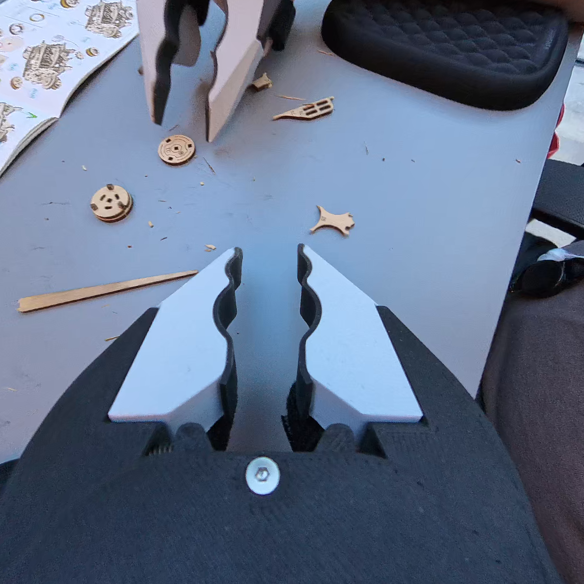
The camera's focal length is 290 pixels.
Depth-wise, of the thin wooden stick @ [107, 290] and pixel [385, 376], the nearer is pixel [385, 376].
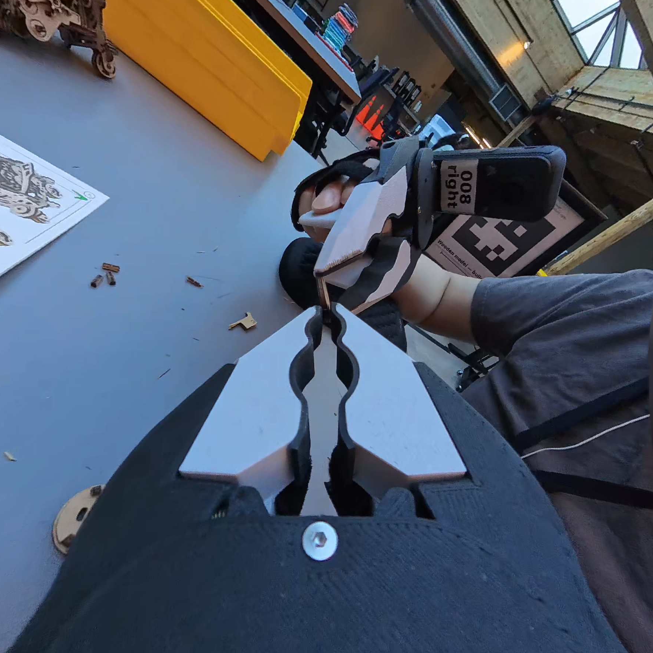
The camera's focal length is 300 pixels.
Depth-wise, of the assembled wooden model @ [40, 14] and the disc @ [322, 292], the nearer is the disc.
